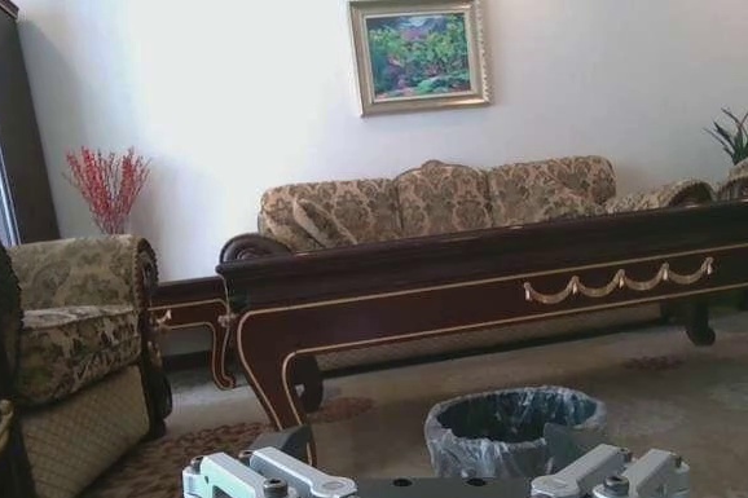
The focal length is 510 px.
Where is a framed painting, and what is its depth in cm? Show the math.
Position in the image: (419, 54)
Edges: (355, 58), (484, 47)
Size in pixels = sqrt((484 - 355)^2 + (58 - 47)^2) = 129 px
Actual size ≈ 77.7 cm
Depth = focal length * actual size / size in pixels = 510 * 77.7 / 129 = 307.2 cm
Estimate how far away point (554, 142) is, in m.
3.160
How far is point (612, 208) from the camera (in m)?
2.703
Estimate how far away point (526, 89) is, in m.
3.112
